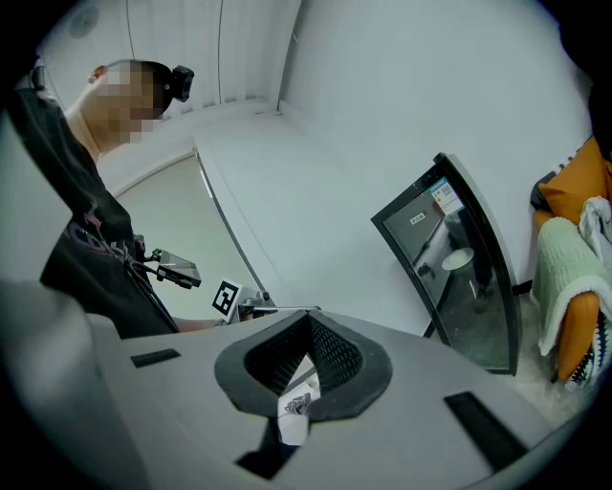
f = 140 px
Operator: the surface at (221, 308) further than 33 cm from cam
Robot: No.
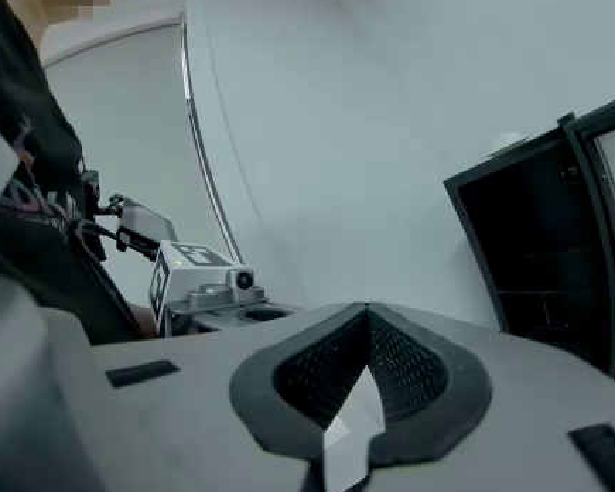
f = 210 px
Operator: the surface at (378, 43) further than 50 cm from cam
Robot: Yes.
